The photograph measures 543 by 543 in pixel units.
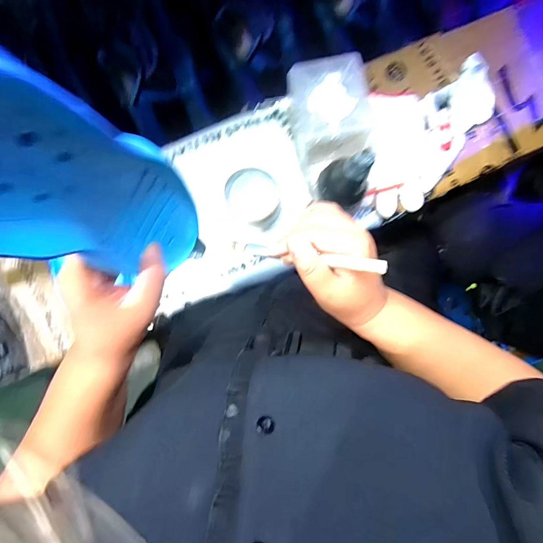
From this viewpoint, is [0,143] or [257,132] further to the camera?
[257,132]

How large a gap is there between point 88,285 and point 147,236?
56 millimetres

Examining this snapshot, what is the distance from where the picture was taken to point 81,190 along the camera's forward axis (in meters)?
0.197

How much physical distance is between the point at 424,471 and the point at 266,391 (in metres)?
0.112

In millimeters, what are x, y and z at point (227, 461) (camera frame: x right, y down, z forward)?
(-27, 119, 210)

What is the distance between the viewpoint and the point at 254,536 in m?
0.186

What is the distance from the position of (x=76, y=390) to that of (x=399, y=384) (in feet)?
0.901

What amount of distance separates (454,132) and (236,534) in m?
0.585

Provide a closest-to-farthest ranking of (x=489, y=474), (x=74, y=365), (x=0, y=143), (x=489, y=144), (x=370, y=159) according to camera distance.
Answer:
1. (x=0, y=143)
2. (x=489, y=474)
3. (x=74, y=365)
4. (x=370, y=159)
5. (x=489, y=144)

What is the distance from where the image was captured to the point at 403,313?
0.303m

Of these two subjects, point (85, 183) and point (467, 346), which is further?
point (467, 346)

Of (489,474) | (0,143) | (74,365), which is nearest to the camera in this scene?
(0,143)

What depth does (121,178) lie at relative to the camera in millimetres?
223

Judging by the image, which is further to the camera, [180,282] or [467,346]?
[180,282]

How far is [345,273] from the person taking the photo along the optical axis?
273mm

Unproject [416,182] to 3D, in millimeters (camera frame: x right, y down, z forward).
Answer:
(233, -143, 512)

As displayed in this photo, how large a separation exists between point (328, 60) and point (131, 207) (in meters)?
0.348

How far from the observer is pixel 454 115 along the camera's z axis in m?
0.513

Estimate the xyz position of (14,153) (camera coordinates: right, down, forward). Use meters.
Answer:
(-0.111, -0.052, 0.150)

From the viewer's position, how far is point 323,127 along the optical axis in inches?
16.48

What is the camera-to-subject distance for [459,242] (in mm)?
685

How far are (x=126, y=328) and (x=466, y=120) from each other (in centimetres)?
56.4

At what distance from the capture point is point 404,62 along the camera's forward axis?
1.745 ft
